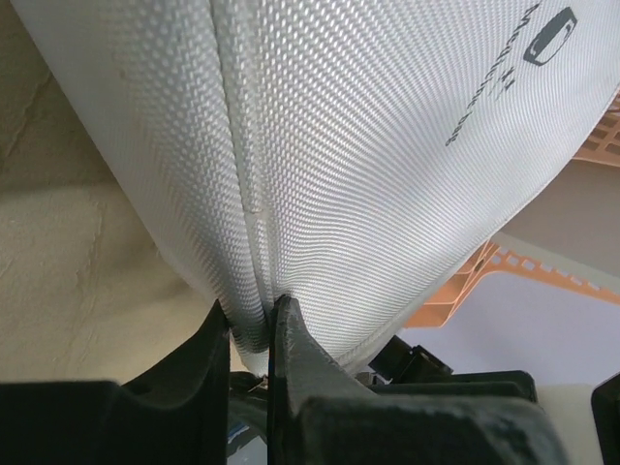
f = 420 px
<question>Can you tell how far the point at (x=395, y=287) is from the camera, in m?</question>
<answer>0.172</answer>
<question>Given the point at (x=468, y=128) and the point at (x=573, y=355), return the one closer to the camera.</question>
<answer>point at (x=468, y=128)</answer>
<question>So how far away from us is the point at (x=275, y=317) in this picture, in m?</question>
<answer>0.126</answer>
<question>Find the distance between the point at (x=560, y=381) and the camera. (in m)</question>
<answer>0.764</answer>
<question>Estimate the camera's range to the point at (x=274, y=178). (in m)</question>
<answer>0.095</answer>
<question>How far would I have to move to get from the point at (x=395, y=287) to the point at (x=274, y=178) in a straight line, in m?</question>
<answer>0.095</answer>
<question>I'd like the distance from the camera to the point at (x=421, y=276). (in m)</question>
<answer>0.183</answer>
